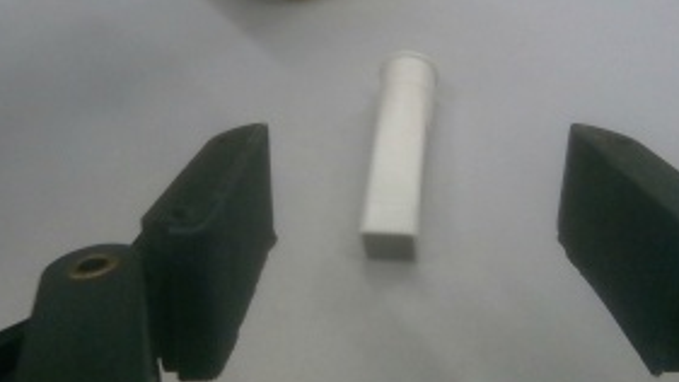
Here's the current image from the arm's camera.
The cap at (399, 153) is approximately 1.9 cm in width.
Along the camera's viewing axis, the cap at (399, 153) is 19.1 cm out.
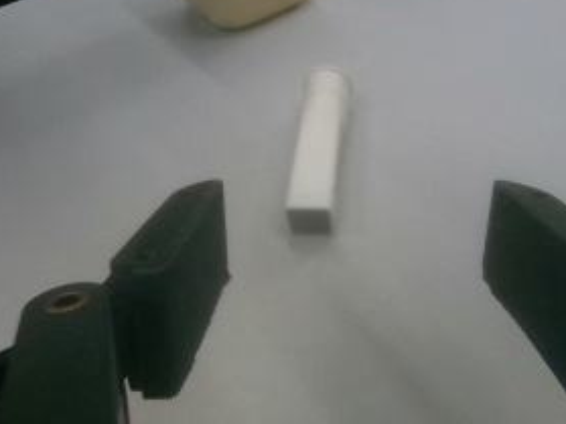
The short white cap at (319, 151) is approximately 2.0 cm in width.
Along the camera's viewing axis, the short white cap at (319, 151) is 18.9 cm out.
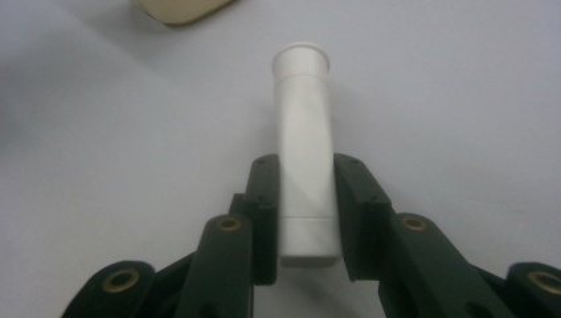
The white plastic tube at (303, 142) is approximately 1.6 cm in width.
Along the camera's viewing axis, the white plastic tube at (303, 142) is 8.5 cm out.
